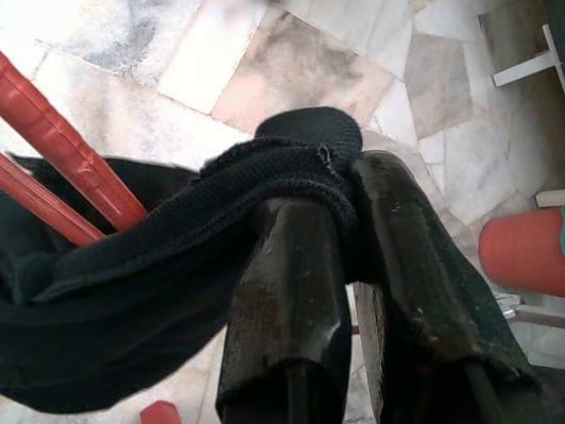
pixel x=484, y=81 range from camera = 49.1 in.
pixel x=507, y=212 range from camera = 48.7 in.
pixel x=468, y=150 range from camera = 46.6 in.
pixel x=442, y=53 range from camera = 46.1 in.
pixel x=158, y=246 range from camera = 4.3 in.
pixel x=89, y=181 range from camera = 4.8 in.
